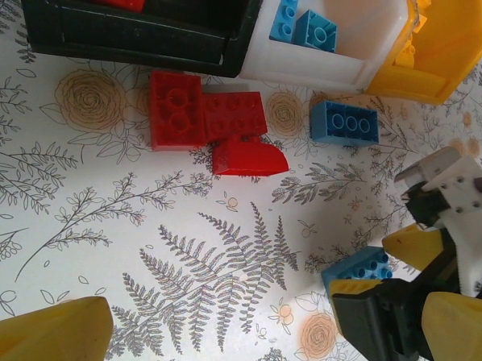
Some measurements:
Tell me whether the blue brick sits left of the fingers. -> no
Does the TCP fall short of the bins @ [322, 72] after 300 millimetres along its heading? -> no
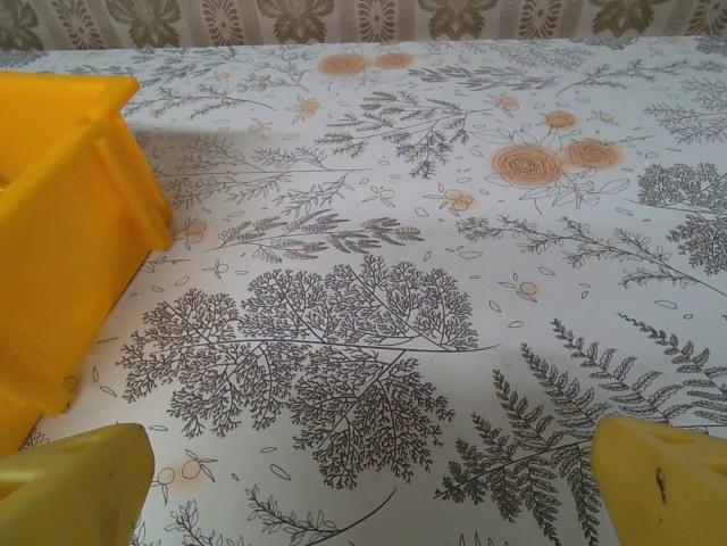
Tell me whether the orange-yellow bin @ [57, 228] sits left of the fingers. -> yes
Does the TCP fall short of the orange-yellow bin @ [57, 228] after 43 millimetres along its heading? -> yes
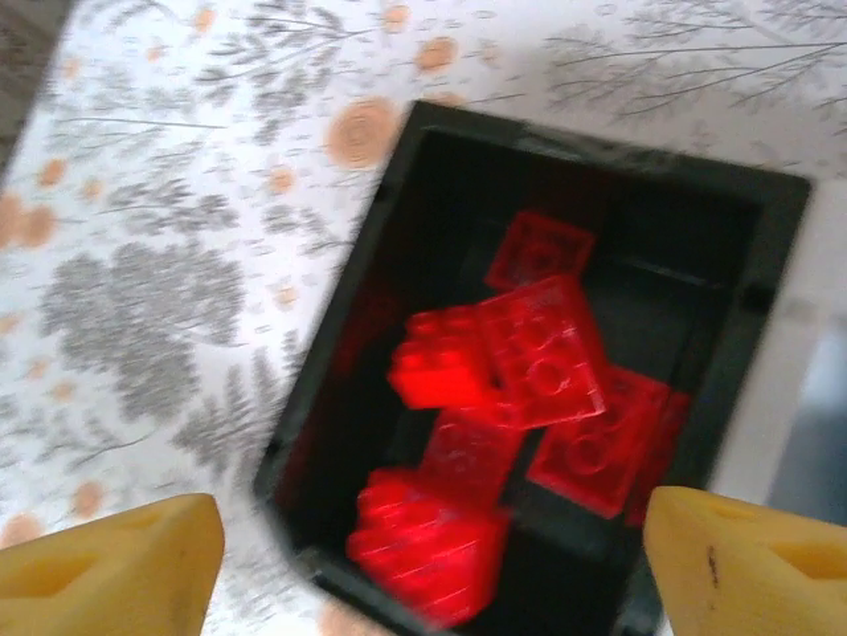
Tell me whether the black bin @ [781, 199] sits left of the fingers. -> no
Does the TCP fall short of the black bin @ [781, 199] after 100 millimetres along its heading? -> no
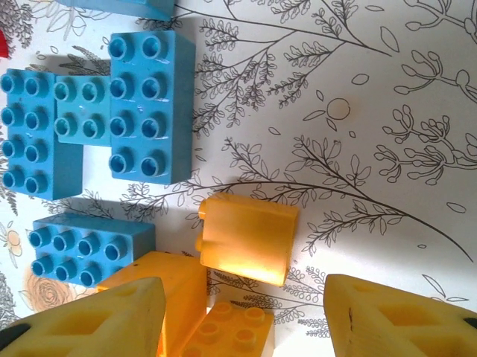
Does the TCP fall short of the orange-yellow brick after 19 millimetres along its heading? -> yes
